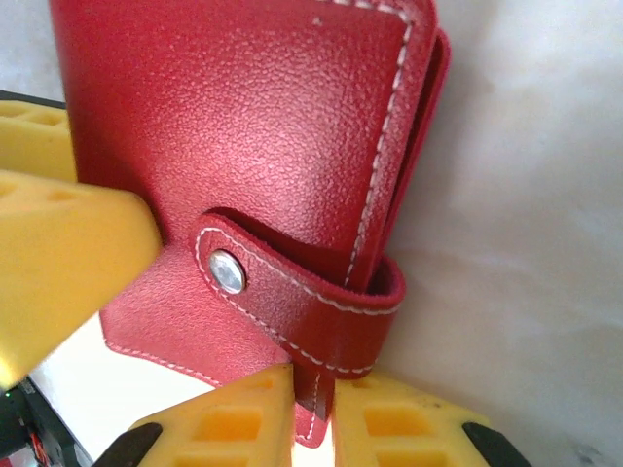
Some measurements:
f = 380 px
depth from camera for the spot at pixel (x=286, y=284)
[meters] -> The depth is 0.068 meters.
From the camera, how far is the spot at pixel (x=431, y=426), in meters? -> Roughly 0.064 meters.
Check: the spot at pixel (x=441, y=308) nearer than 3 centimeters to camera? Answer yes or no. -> no
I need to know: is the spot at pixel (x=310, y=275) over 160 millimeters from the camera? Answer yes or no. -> no
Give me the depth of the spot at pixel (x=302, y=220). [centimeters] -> 6.7 centimeters or so.
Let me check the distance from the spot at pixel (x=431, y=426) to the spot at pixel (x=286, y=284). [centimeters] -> About 3.5 centimeters apart.
